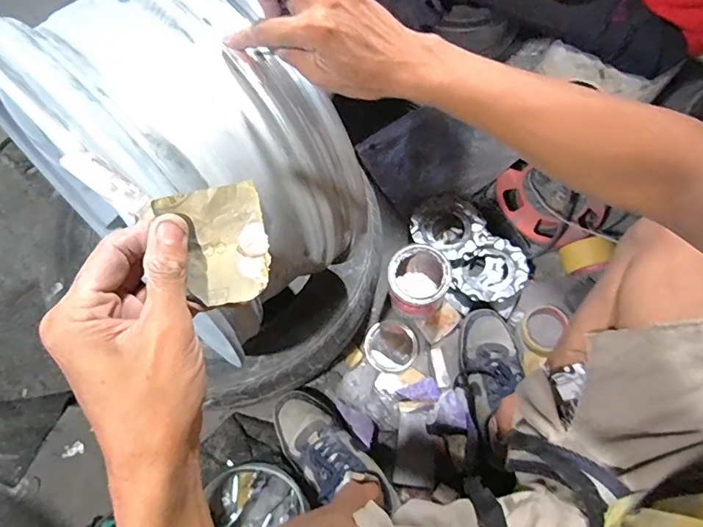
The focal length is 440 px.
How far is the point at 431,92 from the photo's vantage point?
14.31 inches

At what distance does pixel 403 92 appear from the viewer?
0.368m

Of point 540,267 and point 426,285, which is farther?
point 540,267

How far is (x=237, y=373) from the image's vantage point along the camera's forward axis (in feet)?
2.046

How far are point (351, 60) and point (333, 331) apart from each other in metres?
0.405

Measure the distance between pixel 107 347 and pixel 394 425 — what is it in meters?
0.635

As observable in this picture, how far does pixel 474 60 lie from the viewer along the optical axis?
1.173ft

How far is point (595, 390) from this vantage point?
49.5 centimetres

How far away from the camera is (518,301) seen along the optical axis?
82.4 cm

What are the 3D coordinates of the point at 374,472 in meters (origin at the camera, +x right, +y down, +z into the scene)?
(0.034, 0.313, 0.657)

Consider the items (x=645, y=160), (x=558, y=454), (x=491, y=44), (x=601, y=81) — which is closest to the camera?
(x=645, y=160)

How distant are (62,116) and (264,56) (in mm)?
175

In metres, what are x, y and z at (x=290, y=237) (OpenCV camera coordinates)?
(-0.066, -0.028, 0.478)

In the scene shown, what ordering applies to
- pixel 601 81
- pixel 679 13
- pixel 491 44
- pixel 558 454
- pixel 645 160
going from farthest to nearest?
pixel 491 44 > pixel 601 81 > pixel 679 13 > pixel 558 454 > pixel 645 160

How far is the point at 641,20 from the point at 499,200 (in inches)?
13.09

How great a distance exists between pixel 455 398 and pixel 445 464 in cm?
10.8

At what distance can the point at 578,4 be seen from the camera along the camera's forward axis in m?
0.612

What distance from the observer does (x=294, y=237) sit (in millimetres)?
482

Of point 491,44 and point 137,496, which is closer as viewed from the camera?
point 137,496

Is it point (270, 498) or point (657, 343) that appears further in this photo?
point (270, 498)

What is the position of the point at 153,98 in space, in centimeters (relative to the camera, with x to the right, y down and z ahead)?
(-17.1, -14.3, 38.0)

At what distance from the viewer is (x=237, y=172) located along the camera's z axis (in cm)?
41.0

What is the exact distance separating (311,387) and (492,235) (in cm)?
44.7
